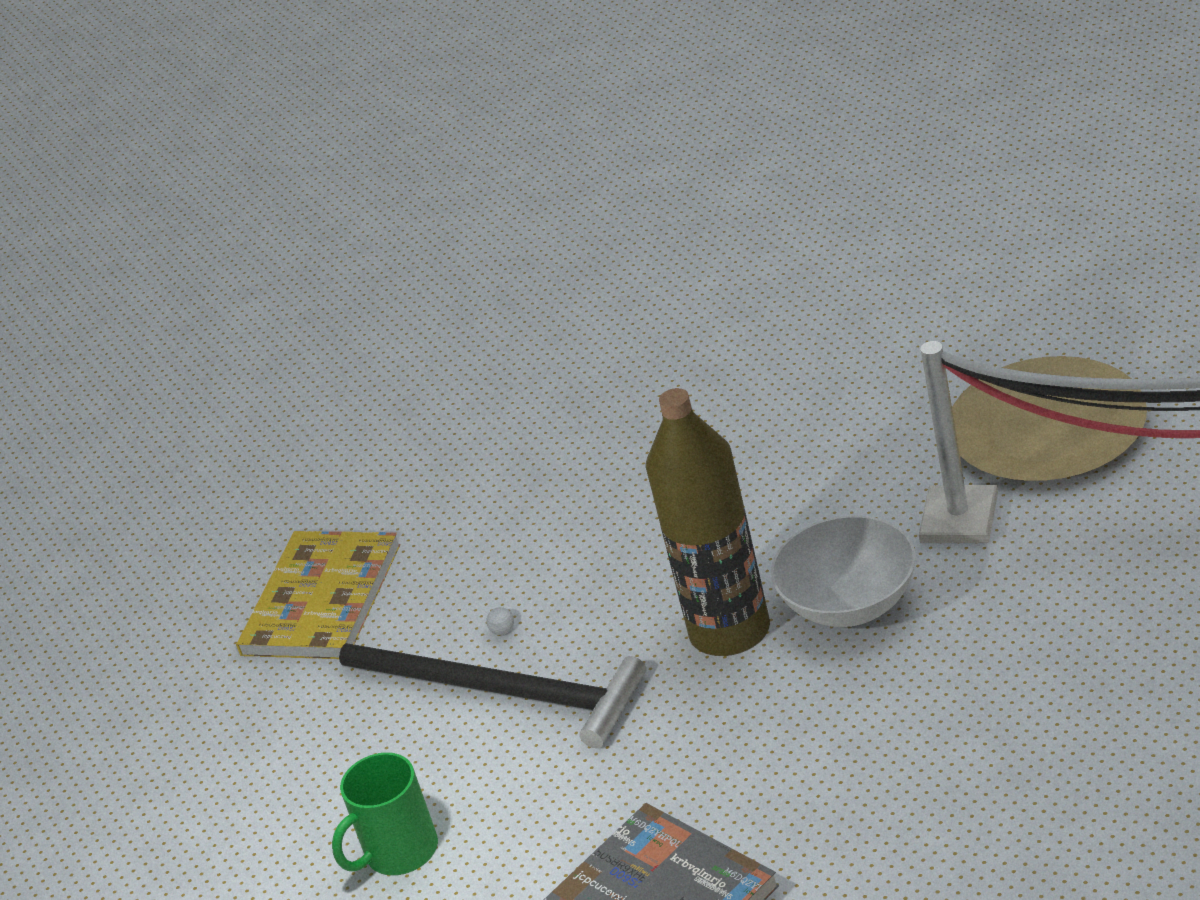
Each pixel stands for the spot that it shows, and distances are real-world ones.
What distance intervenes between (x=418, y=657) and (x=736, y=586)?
1.187 feet

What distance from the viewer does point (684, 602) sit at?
277.5 centimetres

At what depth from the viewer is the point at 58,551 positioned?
3180 mm

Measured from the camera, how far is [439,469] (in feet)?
10.337

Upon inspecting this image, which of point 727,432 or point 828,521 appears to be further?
point 727,432

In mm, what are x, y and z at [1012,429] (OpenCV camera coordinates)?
(460, -23, 2983)

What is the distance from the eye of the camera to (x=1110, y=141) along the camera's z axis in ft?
11.140

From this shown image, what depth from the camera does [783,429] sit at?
10.087 ft

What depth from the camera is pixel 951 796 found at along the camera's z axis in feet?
8.452

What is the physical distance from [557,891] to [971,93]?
56.70 inches

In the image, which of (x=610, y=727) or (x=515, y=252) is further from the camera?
(x=515, y=252)

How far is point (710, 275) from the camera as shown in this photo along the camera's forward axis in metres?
3.347

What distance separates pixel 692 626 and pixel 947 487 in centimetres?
31.5

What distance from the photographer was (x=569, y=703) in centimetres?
277.1

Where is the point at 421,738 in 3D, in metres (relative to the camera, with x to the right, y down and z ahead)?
(-0.186, 0.301, 2.795)

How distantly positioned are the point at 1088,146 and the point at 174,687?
1.345 m

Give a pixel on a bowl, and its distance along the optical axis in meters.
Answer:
(844, 570), 2.852 meters

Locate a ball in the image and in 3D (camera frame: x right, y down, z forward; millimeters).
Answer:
[500,621], at (-107, 184, 2877)

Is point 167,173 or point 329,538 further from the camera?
point 167,173
